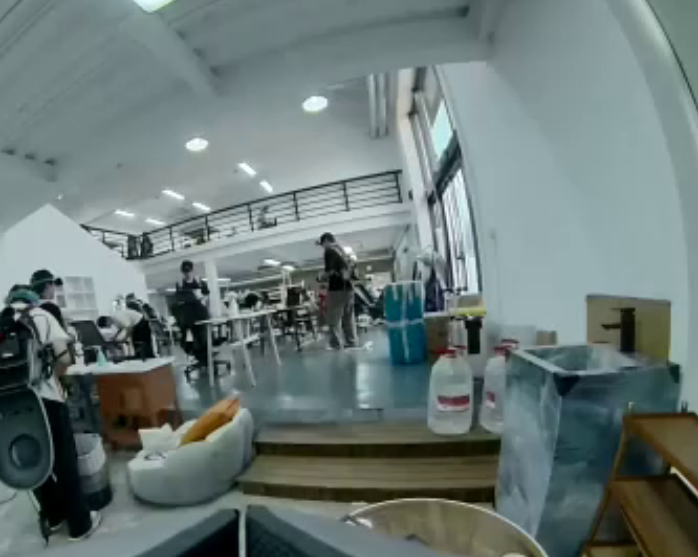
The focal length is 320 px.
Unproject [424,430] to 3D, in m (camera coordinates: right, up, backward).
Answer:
(0.532, -0.950, -1.953)

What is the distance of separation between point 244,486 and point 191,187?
777.1 centimetres

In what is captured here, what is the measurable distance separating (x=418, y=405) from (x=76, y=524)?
2322mm

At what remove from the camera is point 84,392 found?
197.3 cm

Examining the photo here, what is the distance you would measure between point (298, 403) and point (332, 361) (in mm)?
1598

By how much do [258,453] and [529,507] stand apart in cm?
159.9

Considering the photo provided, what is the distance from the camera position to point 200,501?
4.401 ft

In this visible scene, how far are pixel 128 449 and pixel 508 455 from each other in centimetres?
274.4

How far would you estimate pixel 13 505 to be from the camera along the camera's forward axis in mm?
989

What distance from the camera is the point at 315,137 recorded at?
7.85 meters

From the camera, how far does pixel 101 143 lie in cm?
235.8

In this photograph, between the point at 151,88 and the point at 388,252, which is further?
the point at 388,252

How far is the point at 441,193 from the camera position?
6109 millimetres

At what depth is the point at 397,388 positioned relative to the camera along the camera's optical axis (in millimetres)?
2686

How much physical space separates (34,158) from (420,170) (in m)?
6.98

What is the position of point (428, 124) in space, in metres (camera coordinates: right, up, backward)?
(1.641, 3.019, -6.402)

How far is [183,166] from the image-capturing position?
7.14m

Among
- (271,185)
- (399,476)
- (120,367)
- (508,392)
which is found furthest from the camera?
(271,185)

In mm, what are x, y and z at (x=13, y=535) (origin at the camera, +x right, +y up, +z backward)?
(-1883, -1446, -746)

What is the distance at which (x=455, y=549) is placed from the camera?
2.571 feet

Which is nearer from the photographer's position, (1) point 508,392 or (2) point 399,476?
(1) point 508,392

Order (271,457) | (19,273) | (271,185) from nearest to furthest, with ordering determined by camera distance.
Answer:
(271,457) → (19,273) → (271,185)

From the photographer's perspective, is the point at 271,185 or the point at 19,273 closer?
the point at 19,273
